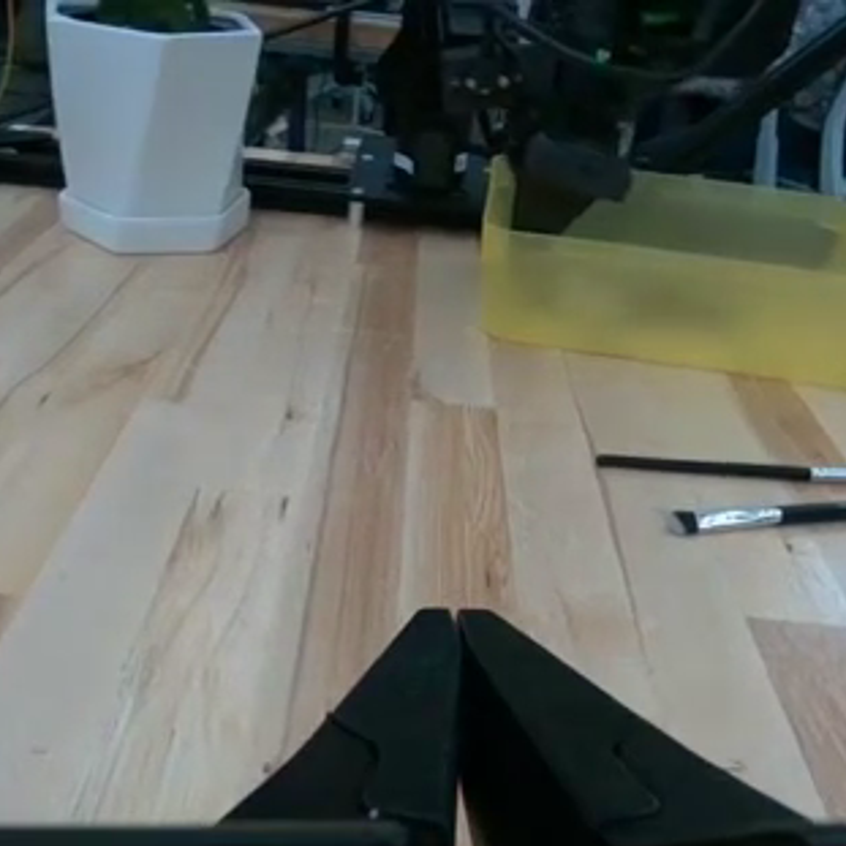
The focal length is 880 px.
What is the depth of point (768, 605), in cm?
34.3
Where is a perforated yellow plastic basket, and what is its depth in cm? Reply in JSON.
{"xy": [724, 276], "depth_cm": 48.1}
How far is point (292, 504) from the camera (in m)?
0.372
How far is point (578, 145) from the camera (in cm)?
47.2
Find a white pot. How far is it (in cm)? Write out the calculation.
Position in the image: (150, 91)
Endpoints: (59, 131), (241, 134)
Size in pixels = √((241 - 59)² + (134 - 131)²) = 182 px
Physical size ≈ 11.7 cm
Depth = focal length × physical size / size in pixels = 880 × 11.7 / 182 = 56.6 cm
